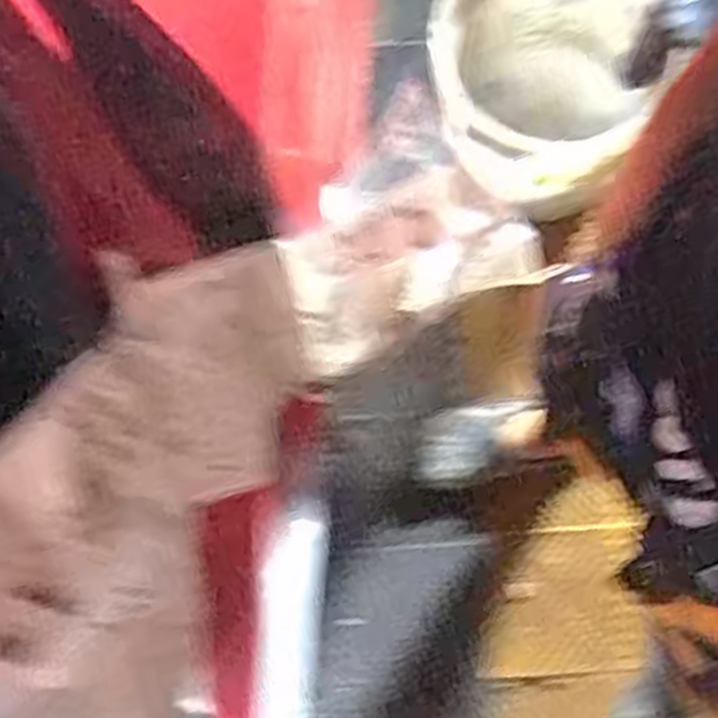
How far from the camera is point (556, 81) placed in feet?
5.120

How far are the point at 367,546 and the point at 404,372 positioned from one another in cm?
25.2

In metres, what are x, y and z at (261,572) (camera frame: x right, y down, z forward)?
(-0.107, 0.236, 1.106)

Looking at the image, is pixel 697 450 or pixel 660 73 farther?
pixel 660 73

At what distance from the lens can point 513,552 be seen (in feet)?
4.552

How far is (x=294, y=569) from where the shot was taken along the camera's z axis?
1.125 meters

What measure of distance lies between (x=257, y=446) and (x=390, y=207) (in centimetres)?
32.9

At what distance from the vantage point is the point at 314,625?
3.698ft

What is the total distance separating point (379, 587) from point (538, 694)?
0.855 feet

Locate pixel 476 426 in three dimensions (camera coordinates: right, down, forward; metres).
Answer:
(0.162, 0.093, 1.369)

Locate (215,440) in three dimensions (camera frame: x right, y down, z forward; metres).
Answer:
(-0.129, 0.073, 0.909)

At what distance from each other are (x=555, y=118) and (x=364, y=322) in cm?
89.5

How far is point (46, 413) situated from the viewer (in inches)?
27.87

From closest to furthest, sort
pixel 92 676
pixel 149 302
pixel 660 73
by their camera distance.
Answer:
1. pixel 149 302
2. pixel 92 676
3. pixel 660 73

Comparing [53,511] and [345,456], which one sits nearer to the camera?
[53,511]

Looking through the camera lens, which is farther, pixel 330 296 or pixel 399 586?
pixel 399 586

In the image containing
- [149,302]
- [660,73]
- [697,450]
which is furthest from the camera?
[660,73]

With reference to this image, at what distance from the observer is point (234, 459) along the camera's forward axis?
0.938m

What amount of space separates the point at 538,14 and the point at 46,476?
100.4 centimetres

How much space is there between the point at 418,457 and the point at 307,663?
351 millimetres

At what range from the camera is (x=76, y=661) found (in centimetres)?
82.0

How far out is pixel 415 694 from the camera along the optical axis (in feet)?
4.441

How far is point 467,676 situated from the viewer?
4.461 ft
